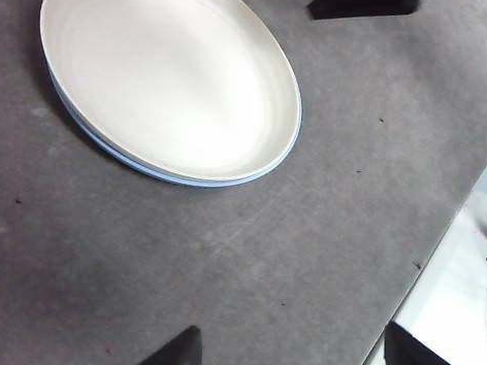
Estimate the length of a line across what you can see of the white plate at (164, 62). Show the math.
Real span ≈ 19.9 cm
Opposite edges: (55, 80), (295, 80)
Span in pixels = 295 − 55 = 240 px
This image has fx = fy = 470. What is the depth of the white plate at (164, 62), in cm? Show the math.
Depth = focal length × real span ÷ span in pixels = 470 × 19.9 ÷ 240 = 39.0 cm
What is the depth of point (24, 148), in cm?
31.1
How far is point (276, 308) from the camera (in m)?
0.357
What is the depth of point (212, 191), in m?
0.368
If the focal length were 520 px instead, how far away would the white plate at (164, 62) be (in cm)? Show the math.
Depth = focal length × real span ÷ span in pixels = 520 × 19.9 ÷ 240 = 43.1 cm
